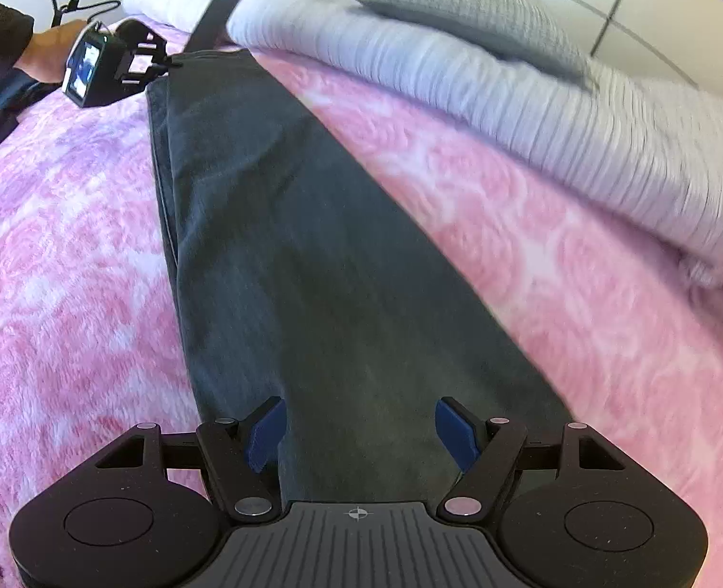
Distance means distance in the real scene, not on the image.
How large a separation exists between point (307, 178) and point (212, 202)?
0.09 metres

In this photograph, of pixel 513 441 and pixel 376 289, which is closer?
pixel 513 441

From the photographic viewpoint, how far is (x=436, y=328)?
10.73 inches

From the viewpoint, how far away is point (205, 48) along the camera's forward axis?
0.54 meters

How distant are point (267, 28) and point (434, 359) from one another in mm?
630

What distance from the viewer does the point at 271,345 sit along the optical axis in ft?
0.80

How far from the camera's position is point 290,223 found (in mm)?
302

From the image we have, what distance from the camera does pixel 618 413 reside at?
0.27 meters

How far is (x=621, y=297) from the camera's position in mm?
345

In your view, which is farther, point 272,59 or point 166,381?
point 272,59

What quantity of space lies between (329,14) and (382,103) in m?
0.21

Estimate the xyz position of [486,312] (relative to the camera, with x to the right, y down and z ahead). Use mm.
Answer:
(105, 14, 288)

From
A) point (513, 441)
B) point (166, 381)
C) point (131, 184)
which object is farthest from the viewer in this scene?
point (131, 184)

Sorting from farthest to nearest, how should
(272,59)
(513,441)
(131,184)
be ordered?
(272,59), (131,184), (513,441)

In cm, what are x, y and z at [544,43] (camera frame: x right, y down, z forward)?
(29.0, -39.7, 40.8)

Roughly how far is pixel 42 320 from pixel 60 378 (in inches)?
2.85

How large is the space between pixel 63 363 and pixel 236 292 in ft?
0.56

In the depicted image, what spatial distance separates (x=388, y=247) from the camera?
30.3cm

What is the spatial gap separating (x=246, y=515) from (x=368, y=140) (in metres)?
0.43

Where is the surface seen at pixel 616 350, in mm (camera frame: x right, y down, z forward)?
(270, 55, 306)

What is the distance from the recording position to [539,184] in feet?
1.37

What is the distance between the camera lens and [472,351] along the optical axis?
26.6cm

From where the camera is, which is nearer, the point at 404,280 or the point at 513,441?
the point at 513,441
